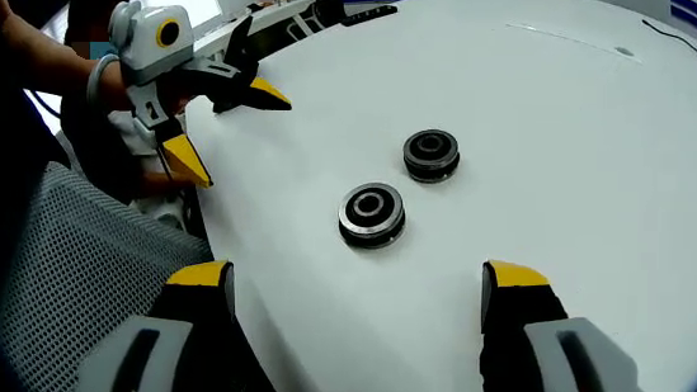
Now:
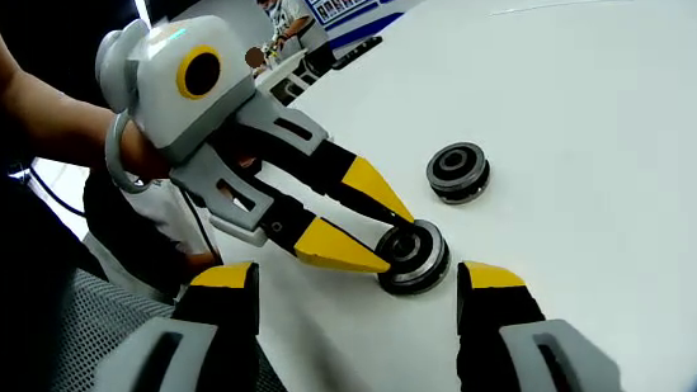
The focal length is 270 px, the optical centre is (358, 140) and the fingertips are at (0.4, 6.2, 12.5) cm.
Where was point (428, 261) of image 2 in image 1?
[385, 222]
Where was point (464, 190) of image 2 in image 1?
[431, 172]
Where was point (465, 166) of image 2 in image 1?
[439, 152]
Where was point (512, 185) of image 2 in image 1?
[475, 181]
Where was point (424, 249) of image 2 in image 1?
[385, 211]
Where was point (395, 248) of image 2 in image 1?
[359, 202]
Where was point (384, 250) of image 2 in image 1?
[348, 203]
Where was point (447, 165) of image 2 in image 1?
[423, 146]
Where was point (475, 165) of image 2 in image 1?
[448, 153]
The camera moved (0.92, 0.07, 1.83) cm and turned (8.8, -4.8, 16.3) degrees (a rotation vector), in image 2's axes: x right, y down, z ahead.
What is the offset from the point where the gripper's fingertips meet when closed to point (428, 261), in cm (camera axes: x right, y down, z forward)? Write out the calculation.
Match in image 1: (385, 222)
Lens distortion: too large to triangulate
Depth by eye ≈ 12.4 cm
Right of the camera ≈ 3.6 cm
Down from the camera ≈ 6.2 cm
From the fingertips = (right, down, depth) - fingertips = (3.6, 6.2, 12.4) - (0.4, 6.2, 12.5) = (3.2, 0.0, -0.1) cm
Would the fingertips close on that exact spot? maybe
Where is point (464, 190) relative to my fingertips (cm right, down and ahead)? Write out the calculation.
Match in image 1: (431, 172)
Lens distortion: small
With the camera's turn undone = (431, 172) rotated by (-8.8, 4.8, -16.3) degrees = (470, 190)
Disparity in x = 470 - 464 = 6 px, too small to triangulate
Depth by eye ≈ 15.8 cm
Right of the camera ≈ 6.6 cm
Down from the camera ≈ 3.2 cm
From the fingertips = (right, down, depth) - fingertips = (6.6, 3.2, 15.8) - (0.4, 6.2, 12.5) = (6.2, -3.0, 3.3) cm
Would the fingertips close on that exact spot? no
